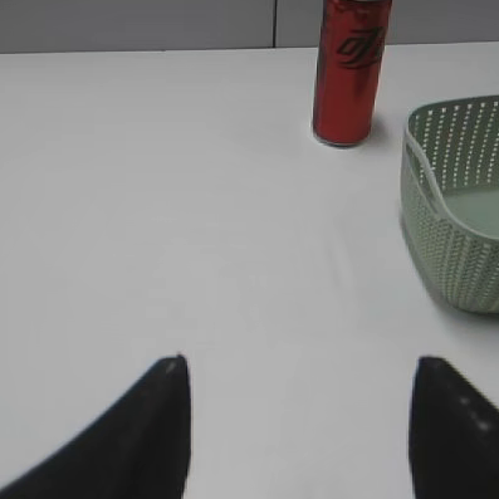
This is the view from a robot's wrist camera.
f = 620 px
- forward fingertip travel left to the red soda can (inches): 16
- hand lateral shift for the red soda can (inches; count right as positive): 2
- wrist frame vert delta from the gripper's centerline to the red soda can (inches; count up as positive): 1
